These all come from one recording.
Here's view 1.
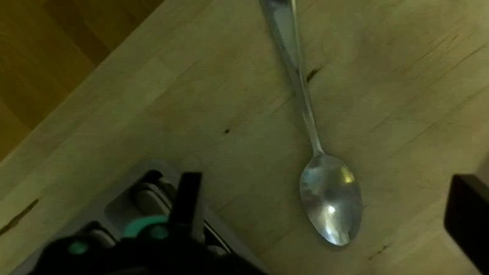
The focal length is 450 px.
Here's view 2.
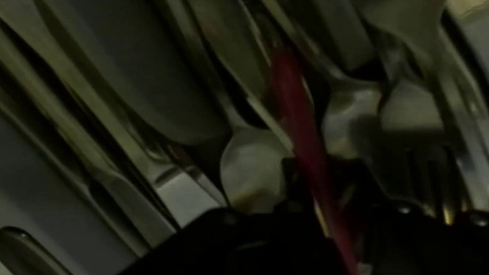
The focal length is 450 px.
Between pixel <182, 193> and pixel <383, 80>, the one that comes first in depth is pixel <383, 80>.
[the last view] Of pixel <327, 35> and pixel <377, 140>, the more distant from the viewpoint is pixel <377, 140>.
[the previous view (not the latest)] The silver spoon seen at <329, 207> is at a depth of 0.31 m.
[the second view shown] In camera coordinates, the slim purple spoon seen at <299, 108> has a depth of 0.15 m.
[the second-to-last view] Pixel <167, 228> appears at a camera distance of 0.12 m.
